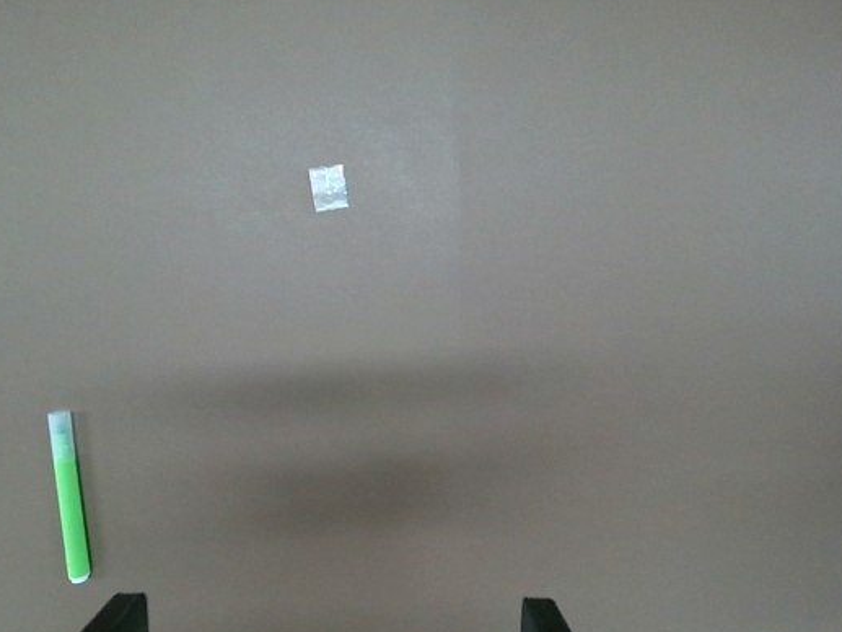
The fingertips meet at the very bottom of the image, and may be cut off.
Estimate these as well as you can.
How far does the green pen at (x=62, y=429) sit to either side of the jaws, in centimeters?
22.1 cm to the left.
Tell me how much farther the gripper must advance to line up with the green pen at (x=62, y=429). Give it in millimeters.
The green pen at (x=62, y=429): 298 mm.
